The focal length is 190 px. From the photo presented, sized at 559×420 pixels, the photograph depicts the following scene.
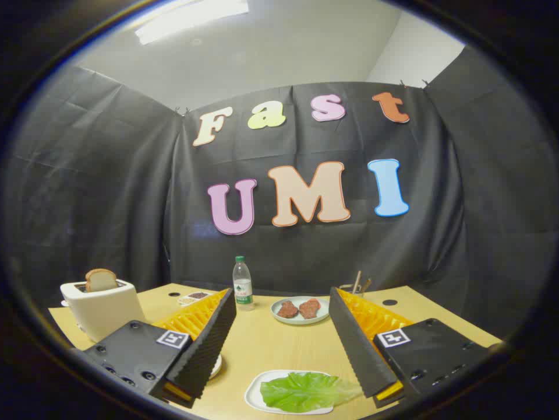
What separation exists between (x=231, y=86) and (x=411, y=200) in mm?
1490

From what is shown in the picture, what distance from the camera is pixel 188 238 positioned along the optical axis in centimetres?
104.2

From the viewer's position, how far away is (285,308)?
1.916 ft

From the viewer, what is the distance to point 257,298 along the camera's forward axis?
718 millimetres

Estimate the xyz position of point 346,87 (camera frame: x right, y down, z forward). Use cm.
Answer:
(41.5, -91.4, 92.8)

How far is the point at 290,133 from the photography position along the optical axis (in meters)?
0.97

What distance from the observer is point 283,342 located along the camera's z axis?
385mm

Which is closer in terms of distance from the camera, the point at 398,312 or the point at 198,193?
the point at 398,312

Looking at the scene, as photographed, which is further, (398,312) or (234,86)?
(234,86)

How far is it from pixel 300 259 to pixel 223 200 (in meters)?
0.54

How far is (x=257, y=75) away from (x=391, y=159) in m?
1.18

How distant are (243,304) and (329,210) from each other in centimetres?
59.3

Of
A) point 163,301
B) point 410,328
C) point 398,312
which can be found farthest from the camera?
point 163,301

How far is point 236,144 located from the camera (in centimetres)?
105.0

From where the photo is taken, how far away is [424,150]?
76.1cm

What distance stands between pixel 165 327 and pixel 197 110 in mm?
1586

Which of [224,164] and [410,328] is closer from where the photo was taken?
[410,328]

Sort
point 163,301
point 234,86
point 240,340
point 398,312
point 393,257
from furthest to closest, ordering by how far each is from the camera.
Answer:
point 234,86, point 393,257, point 163,301, point 398,312, point 240,340

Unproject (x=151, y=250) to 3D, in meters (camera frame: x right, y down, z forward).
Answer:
(-0.744, 0.256, 0.898)

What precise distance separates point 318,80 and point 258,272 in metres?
1.43

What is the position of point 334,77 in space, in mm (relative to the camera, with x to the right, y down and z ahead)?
(361, -1060, 975)

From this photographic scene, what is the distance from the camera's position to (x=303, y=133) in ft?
3.13

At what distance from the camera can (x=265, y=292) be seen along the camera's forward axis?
88.2cm
